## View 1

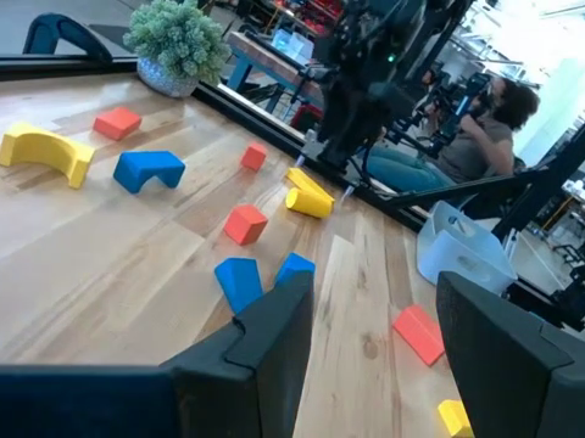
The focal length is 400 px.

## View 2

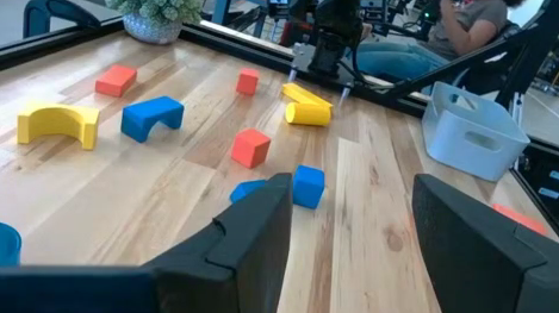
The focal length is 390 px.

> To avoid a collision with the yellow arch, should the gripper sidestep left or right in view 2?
right
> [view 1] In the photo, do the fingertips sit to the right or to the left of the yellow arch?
right
